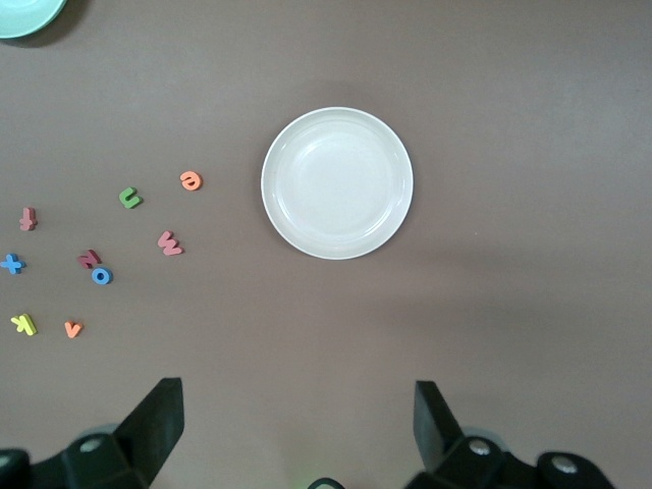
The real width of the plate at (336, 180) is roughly 20 cm.
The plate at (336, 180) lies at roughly 53 cm from the camera.
